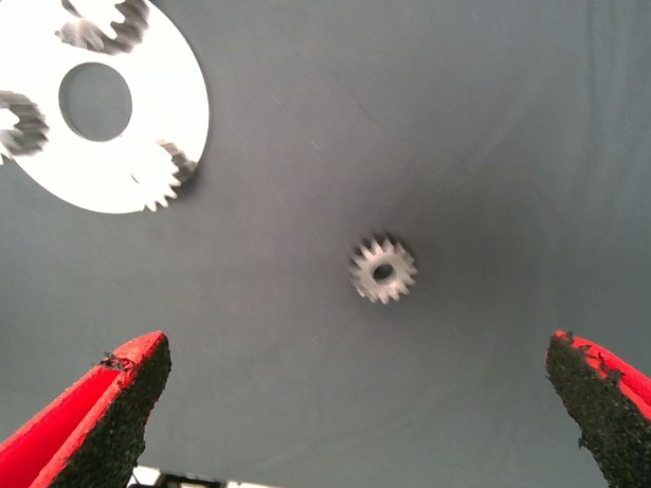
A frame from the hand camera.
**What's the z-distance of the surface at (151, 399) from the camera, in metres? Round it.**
Looks like 0.09 metres.

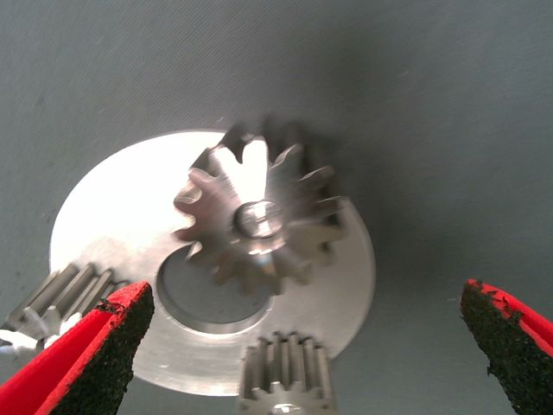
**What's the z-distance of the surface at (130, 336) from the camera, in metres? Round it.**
Looks like 0.08 metres.

